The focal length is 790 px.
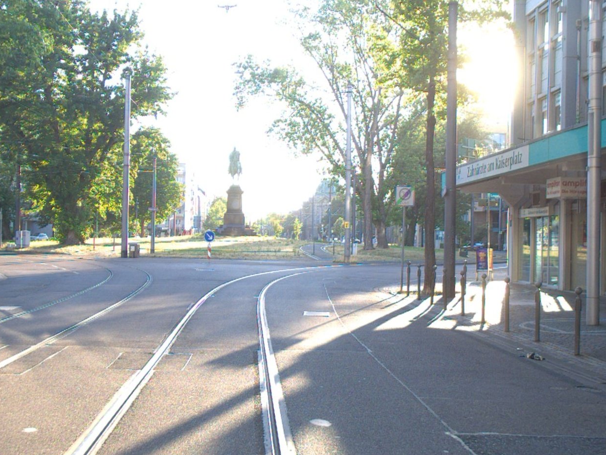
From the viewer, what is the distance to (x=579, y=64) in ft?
78.8

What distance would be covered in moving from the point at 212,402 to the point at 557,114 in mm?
22239

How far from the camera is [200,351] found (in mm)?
10759

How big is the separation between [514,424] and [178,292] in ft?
50.7

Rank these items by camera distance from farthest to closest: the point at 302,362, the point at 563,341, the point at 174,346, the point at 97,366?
the point at 563,341, the point at 174,346, the point at 302,362, the point at 97,366

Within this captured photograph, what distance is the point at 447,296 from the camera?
873 inches

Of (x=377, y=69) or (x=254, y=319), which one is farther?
(x=377, y=69)

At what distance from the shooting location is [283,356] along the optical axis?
10399 mm

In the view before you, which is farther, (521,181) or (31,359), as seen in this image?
(521,181)

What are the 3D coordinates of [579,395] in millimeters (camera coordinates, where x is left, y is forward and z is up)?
(-2899, 8398, -1681)

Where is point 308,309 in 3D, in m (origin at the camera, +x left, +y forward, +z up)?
(-0.13, 17.63, -1.74)

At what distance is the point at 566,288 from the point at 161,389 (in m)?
18.8

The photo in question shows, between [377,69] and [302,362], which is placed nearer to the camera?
[302,362]

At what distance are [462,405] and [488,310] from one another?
35.9 feet

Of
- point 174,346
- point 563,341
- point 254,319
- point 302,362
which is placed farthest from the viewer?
point 254,319

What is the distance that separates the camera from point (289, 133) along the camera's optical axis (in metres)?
57.5

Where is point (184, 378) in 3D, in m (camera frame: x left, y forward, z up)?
(1.31, 8.66, -1.58)

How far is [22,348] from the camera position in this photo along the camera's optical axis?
415 inches

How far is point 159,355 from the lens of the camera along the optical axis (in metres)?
10.3

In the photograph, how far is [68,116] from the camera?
56771 millimetres

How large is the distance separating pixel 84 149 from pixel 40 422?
59.7 metres

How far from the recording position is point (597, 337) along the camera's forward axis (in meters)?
13.1

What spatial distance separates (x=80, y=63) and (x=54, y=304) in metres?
47.4
